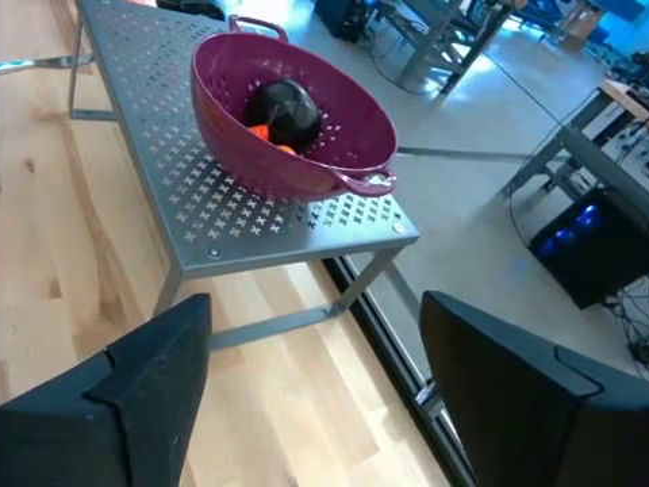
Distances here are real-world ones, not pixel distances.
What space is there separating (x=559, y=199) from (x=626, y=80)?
94.4 centimetres

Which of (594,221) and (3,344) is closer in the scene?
(3,344)

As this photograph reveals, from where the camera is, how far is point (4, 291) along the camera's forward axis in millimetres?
320

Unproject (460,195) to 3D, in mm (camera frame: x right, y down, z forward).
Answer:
(791, -282, 2669)

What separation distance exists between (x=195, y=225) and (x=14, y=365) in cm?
17.0

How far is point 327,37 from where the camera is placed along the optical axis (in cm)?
329.2

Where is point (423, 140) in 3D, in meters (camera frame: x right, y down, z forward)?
(0.633, -0.667, 2.908)

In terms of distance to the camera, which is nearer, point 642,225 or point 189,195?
point 189,195

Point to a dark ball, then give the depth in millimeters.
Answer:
[285, 108], 309 millimeters

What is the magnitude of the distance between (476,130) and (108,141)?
3335 mm

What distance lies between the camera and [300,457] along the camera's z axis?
0.35 metres

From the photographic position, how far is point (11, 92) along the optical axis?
44.9 cm

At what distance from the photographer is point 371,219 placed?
0.36 meters

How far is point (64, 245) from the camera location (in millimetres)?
368

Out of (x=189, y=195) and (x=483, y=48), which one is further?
(x=483, y=48)

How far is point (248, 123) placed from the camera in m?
0.33

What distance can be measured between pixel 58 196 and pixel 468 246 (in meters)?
2.19

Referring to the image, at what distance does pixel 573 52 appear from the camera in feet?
17.86
